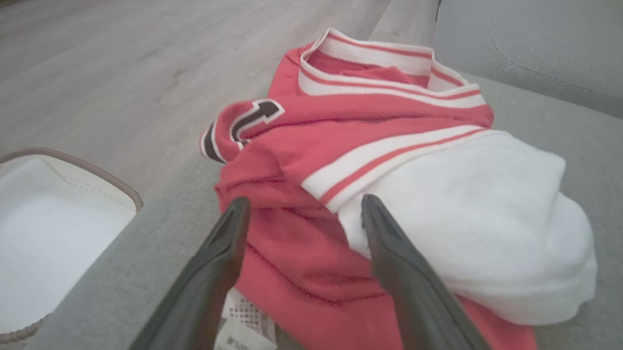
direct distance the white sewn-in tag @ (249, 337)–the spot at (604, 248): 19.8 cm.
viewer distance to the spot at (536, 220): 11.9 cm.
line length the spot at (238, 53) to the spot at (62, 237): 83.4 cm.
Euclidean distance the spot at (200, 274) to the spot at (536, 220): 13.3 cm.
